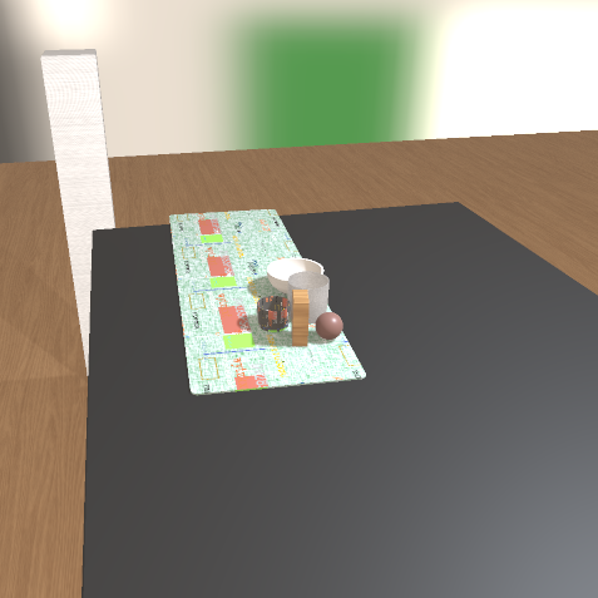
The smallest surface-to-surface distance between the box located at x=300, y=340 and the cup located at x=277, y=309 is 10 millimeters.
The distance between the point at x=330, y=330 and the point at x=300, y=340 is 44 millimeters.
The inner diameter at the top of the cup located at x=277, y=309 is 46 millimeters.
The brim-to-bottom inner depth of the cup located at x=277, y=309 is 31 millimeters.
